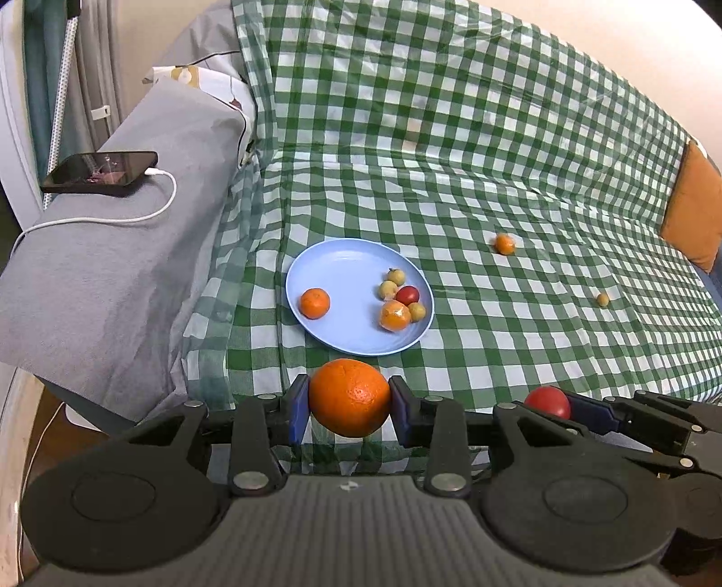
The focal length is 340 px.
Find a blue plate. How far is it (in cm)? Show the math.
Pixel: (348, 267)
Edge pixels: (292, 261), (426, 333)
Span in the image = √((426 − 292)² + (333 − 261)²) = 152 px
True span ≈ 19.6 cm
Depth = focal length × true span ÷ span in the image = 340 × 19.6 ÷ 152 = 43.8 cm
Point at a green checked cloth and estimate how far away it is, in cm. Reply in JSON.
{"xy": [497, 181], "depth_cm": 73.1}
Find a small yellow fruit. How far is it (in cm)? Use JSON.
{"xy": [603, 298], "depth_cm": 53.0}
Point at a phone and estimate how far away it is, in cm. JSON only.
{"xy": [99, 173], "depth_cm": 27.7}
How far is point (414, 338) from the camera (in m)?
0.40
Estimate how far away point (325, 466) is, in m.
0.34
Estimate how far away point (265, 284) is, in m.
0.42
